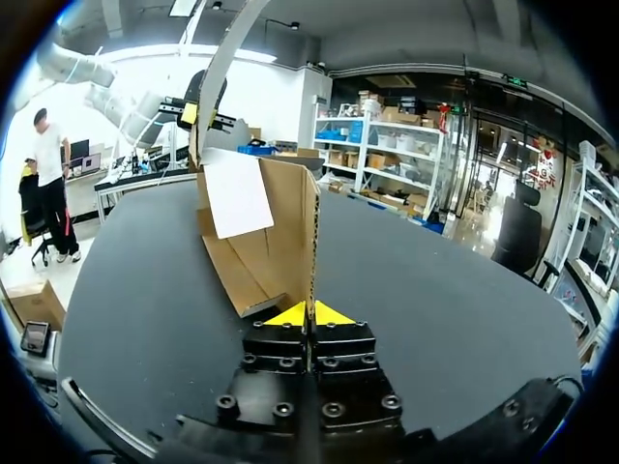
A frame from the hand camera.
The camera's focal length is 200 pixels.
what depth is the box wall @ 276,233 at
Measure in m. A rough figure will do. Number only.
0.14

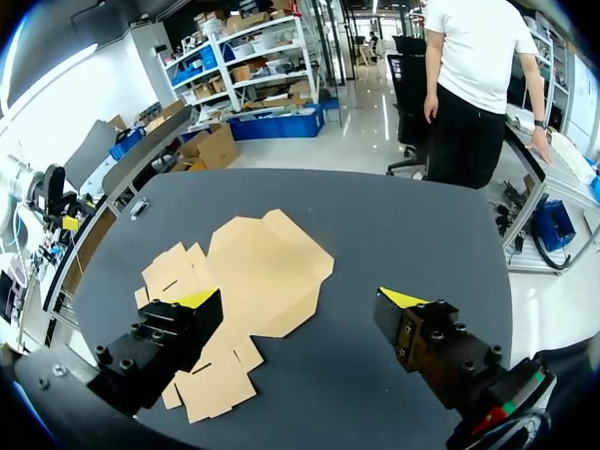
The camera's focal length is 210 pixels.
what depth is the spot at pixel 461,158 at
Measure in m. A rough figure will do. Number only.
0.76

